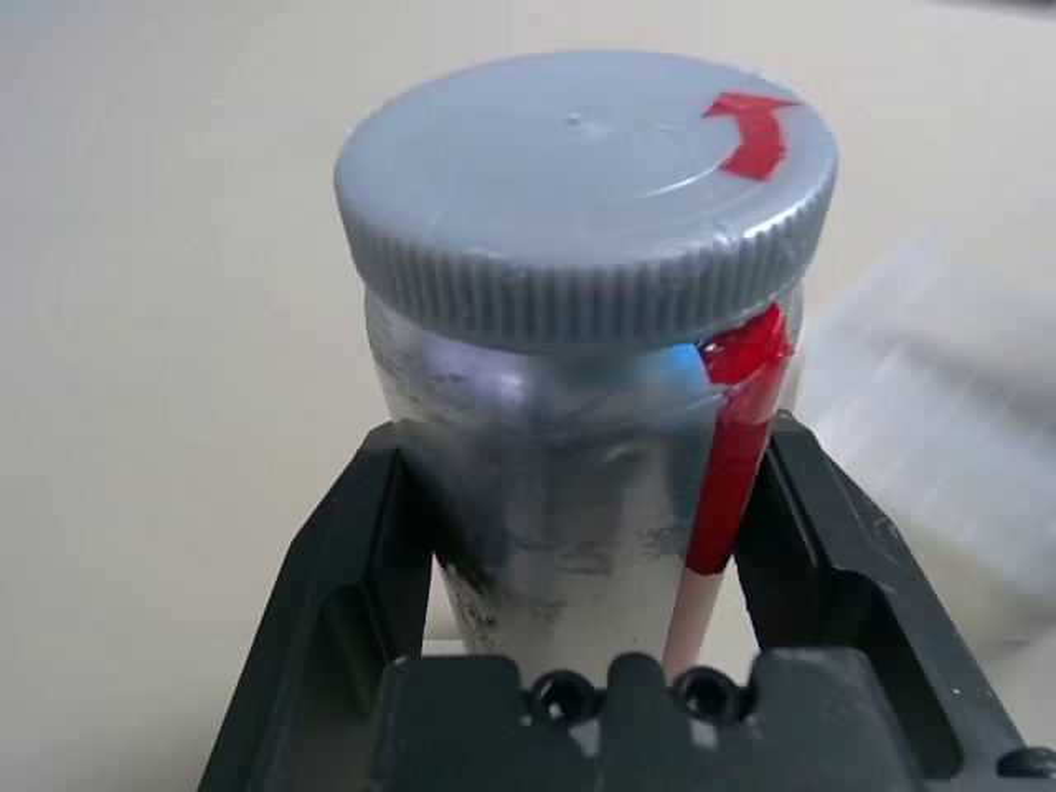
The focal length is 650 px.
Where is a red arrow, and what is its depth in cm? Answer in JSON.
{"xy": [761, 149], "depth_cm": 6.9}
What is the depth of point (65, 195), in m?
0.37
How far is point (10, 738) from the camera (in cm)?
16.3
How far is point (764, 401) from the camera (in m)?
0.08
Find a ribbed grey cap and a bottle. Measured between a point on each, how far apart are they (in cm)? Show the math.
Ribbed grey cap: pixel (558, 202), depth: about 6.4 cm
Bottle: pixel (584, 230), depth: about 6.0 cm
Gap in the image plane: about 0.4 cm
Depth gap = 6.4 - 6.0 = 0.4 cm
Straight-line distance = sqrt(gap in the image plane^2 + depth gap^2) = sqrt(0.4^2 + 0.4^2) = 0.6 cm
